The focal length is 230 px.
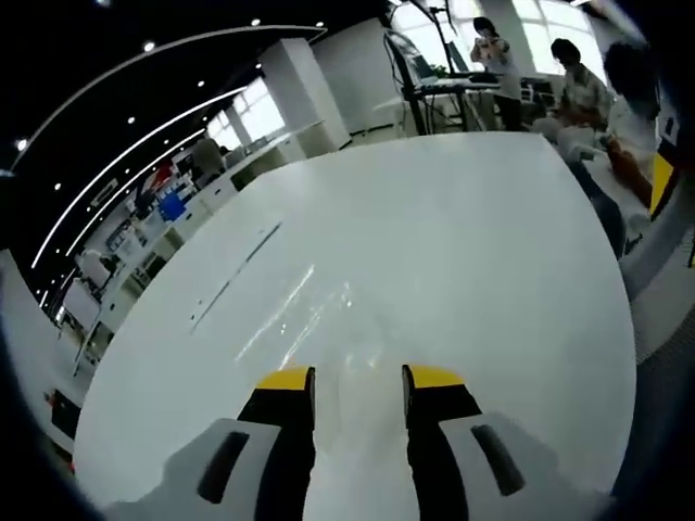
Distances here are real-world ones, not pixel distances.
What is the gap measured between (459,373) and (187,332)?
41.7 centimetres

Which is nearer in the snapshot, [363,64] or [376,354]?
[376,354]

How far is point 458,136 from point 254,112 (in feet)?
18.643

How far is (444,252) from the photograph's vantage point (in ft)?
0.825

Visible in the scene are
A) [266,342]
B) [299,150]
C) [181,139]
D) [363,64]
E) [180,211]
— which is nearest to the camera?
[266,342]

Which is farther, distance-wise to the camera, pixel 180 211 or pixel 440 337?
pixel 180 211

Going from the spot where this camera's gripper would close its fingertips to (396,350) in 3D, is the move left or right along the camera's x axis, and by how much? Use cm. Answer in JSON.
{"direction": "right", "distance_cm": 4.0}

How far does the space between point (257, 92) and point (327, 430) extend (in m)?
5.883

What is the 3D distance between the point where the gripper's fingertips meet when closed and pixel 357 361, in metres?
0.080

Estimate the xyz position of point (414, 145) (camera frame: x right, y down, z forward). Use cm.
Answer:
(16.7, -32.1, 56.6)

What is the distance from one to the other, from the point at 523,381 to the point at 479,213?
225 mm

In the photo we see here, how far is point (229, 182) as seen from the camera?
210.1 centimetres

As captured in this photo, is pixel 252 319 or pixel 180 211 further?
pixel 180 211

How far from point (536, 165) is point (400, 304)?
1.283 feet

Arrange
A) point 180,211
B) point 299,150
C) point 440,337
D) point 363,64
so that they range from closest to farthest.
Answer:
point 440,337 → point 180,211 → point 299,150 → point 363,64

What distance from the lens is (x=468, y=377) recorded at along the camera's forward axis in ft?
0.482

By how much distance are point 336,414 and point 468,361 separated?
117 mm

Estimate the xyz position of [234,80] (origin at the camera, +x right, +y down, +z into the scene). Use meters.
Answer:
(-2.805, -4.236, 3.572)

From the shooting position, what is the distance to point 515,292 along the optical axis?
17.9 centimetres

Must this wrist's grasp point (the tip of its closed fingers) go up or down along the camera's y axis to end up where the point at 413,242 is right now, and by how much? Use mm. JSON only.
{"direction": "up", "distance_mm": 75}

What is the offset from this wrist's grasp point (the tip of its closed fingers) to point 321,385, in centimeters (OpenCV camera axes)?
(-2.6, 6.2, 6.2)

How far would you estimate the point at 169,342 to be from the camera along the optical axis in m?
0.317

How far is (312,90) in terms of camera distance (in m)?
3.384

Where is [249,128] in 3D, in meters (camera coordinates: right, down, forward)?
(-2.662, -3.390, 4.713)

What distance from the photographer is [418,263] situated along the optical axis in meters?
0.254

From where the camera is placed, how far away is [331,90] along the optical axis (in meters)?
3.882

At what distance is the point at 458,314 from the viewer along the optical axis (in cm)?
19.1
